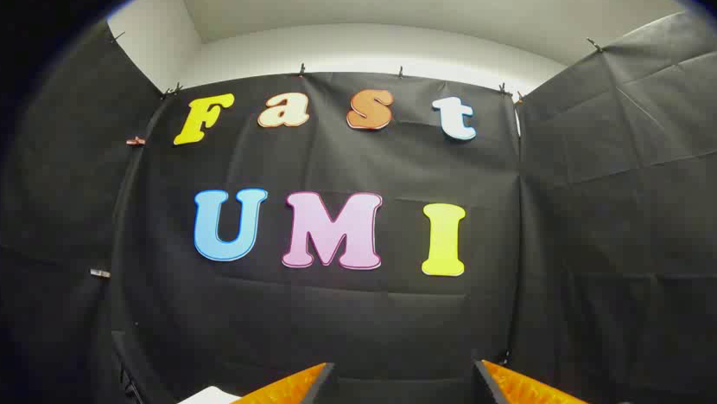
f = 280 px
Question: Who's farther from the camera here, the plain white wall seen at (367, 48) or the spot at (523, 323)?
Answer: The plain white wall seen at (367, 48) is further away.

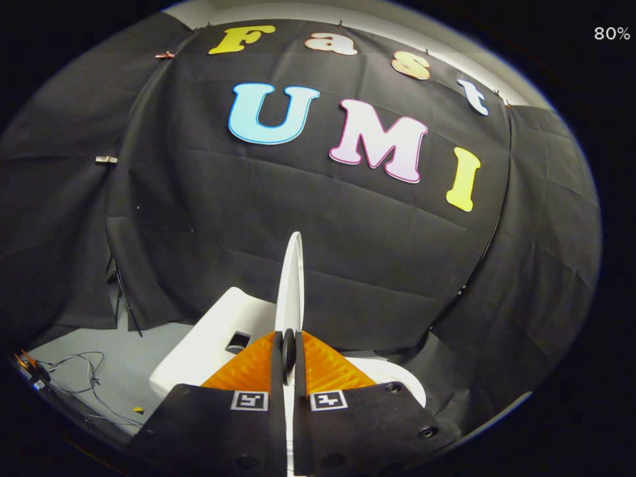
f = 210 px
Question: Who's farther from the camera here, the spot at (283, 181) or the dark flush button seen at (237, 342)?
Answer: The spot at (283, 181) is further away.

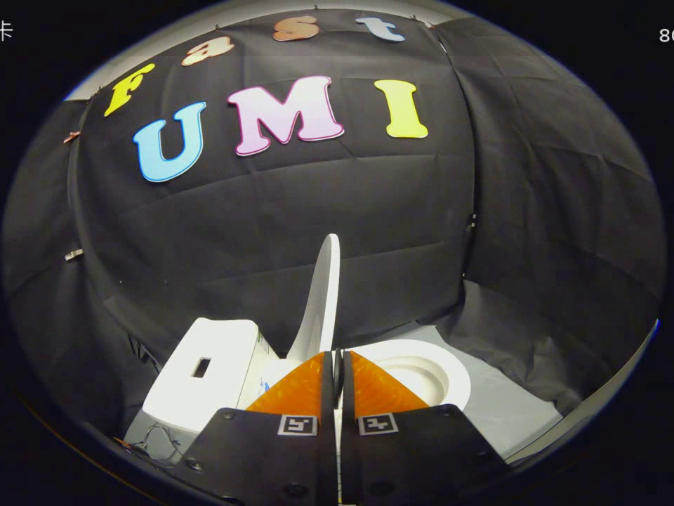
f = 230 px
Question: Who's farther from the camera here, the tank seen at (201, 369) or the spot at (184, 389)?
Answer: The tank seen at (201, 369) is further away.

